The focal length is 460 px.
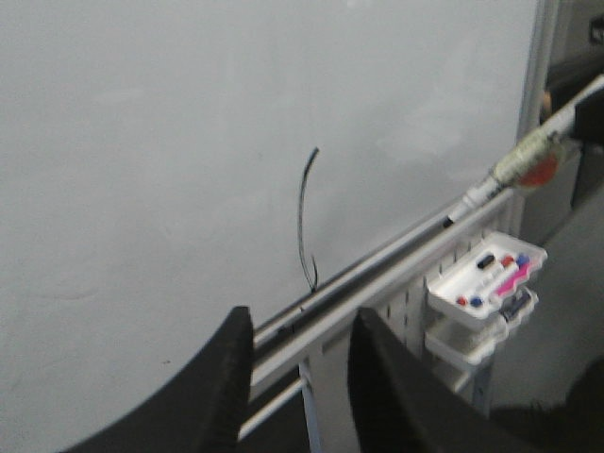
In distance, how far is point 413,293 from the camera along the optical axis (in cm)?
62.5

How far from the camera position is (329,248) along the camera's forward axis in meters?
0.46

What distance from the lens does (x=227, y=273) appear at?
1.220 ft

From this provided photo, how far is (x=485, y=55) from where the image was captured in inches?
21.79

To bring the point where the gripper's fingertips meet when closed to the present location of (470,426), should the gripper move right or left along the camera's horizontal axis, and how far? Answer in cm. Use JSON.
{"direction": "right", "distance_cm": 2.5}

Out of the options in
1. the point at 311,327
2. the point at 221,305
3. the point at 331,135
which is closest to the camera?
the point at 221,305

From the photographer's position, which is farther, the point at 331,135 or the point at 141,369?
the point at 331,135

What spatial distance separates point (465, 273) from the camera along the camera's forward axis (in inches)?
27.28

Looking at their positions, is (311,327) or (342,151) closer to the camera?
(342,151)

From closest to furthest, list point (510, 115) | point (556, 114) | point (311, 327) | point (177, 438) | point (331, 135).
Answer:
point (177, 438)
point (556, 114)
point (331, 135)
point (311, 327)
point (510, 115)

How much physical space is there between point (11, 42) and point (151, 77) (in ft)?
0.24

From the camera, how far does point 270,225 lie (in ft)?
1.27

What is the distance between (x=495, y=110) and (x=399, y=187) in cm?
21.3

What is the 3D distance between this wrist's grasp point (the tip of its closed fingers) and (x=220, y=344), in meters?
0.03

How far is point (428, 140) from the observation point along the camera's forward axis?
52.1 centimetres

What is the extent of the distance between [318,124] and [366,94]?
0.209ft

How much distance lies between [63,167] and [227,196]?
116 millimetres

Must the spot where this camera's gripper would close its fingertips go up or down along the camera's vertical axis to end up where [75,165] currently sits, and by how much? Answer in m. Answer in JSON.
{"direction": "up", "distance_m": 0.057}

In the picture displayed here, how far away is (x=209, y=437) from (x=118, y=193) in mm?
251

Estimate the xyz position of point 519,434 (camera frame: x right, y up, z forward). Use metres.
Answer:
(0.506, -0.529, 1.096)

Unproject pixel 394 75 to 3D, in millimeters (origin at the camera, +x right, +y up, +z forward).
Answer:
(88, 126, 444)

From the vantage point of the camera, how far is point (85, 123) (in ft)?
0.87

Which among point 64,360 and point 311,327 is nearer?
point 64,360

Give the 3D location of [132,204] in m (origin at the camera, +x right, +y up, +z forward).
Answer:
(-0.108, 0.002, 0.298)

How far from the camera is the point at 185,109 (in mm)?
304

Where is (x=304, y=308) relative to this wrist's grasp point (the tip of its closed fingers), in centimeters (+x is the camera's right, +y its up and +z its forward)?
(0.2, -6.4, 33.3)

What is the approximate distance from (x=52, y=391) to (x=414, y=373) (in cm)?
29.2
